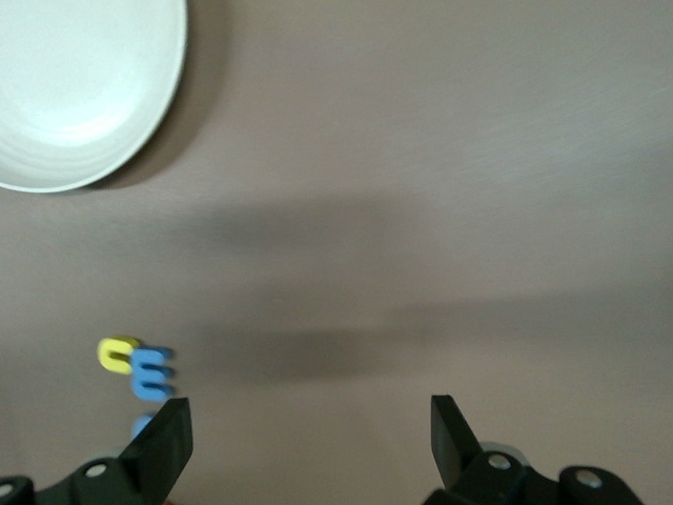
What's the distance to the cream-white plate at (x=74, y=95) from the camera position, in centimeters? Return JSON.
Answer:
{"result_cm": 25.7}
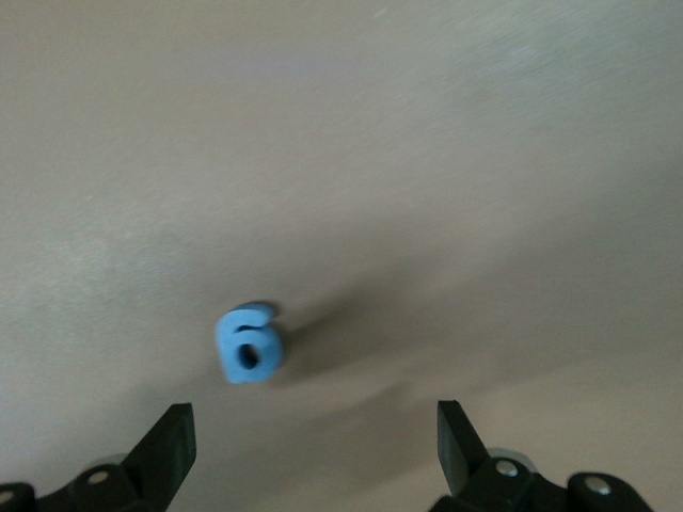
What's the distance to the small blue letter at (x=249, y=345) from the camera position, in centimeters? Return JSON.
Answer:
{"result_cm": 17.9}
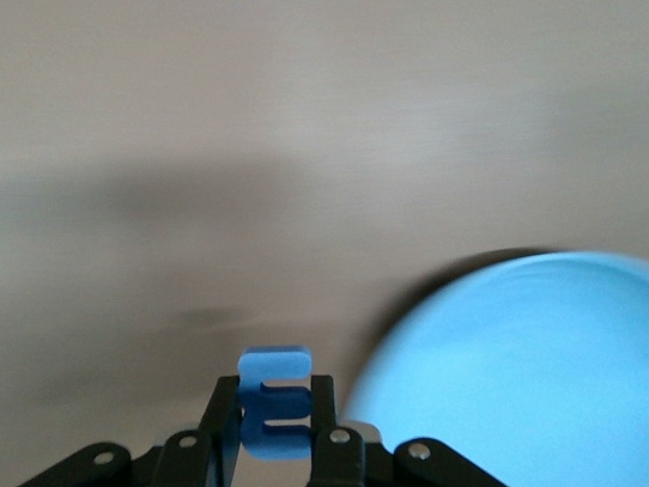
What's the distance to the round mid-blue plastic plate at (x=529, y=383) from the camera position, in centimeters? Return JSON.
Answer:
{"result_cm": 24.5}
